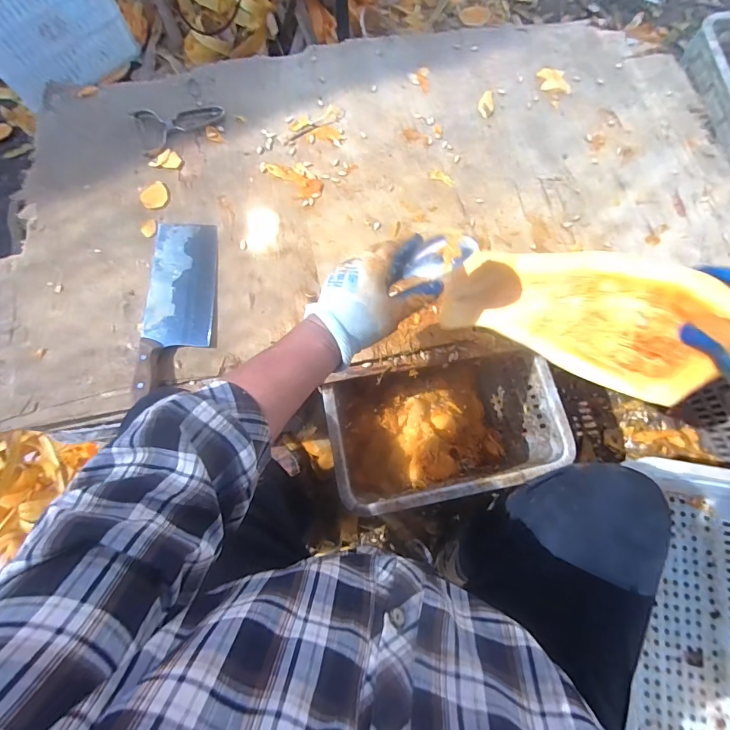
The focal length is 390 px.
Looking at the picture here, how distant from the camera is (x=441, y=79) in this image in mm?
727

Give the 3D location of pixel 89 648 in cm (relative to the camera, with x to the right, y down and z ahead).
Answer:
(-12.9, 13.2, 18.2)

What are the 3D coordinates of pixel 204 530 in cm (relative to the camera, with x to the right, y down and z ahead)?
(-11.2, 11.6, 27.2)

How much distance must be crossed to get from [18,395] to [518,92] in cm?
94.5

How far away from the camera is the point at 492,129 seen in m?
0.68

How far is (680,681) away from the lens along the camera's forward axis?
2.354 ft

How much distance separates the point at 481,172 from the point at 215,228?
44.5 cm

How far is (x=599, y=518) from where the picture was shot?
393 millimetres

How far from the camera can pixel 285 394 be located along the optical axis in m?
0.33

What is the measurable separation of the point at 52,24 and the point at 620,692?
5.604ft

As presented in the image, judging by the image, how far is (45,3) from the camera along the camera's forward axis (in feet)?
3.21

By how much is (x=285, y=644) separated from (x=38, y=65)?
150.2 cm

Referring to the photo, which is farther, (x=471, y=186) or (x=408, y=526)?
(x=408, y=526)

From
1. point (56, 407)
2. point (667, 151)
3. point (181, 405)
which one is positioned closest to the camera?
point (181, 405)

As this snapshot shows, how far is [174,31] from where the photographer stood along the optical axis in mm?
1192

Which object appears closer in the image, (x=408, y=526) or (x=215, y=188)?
(x=215, y=188)

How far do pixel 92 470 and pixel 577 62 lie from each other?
3.281ft

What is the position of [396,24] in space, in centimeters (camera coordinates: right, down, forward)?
(9.5, -103.1, 118.0)

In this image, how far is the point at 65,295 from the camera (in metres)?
0.58

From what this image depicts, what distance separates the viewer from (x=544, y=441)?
64.0 cm

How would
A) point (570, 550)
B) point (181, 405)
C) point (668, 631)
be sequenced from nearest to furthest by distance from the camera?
point (181, 405) → point (570, 550) → point (668, 631)

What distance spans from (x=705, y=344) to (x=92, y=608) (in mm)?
470
